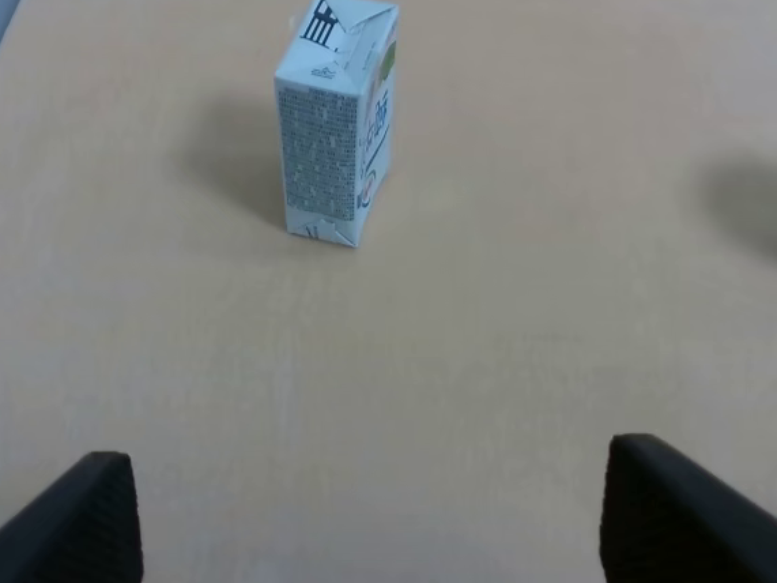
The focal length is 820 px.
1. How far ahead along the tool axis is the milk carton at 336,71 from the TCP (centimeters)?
about 24.0 cm
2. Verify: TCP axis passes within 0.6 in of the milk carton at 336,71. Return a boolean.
false
